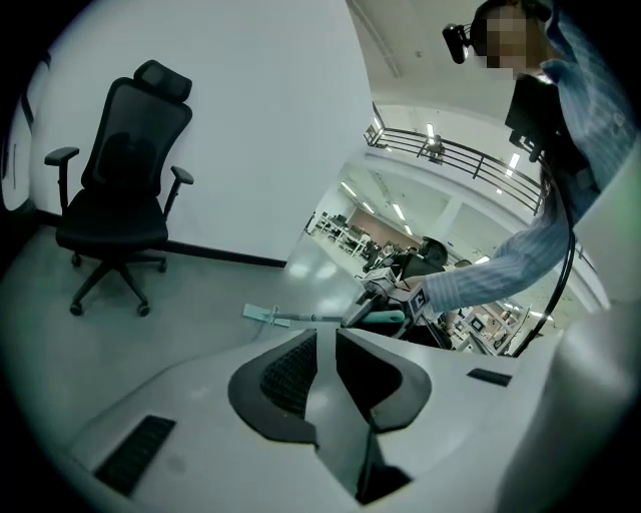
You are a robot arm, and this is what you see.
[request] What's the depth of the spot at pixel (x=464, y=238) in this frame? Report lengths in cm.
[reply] 295.3 cm
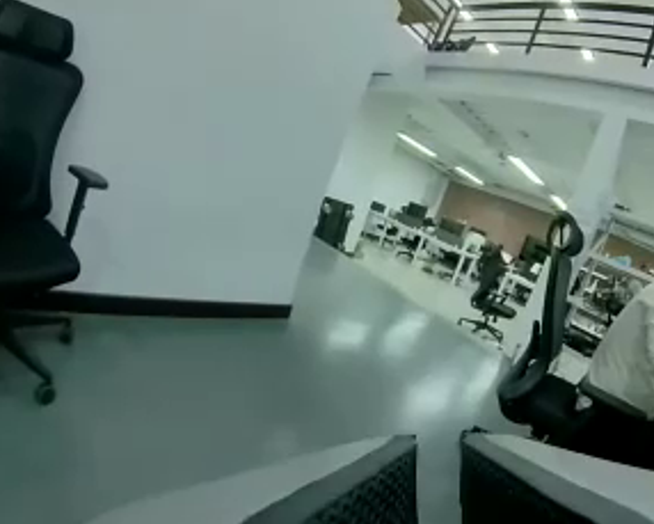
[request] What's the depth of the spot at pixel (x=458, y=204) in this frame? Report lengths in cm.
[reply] 616.0 cm
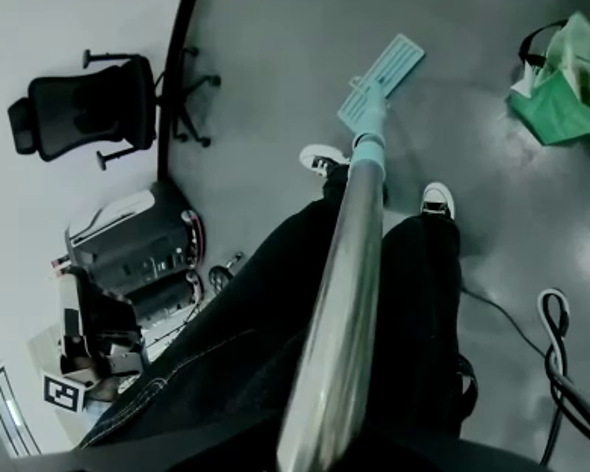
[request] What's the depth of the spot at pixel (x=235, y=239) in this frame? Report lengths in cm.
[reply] 165.6 cm
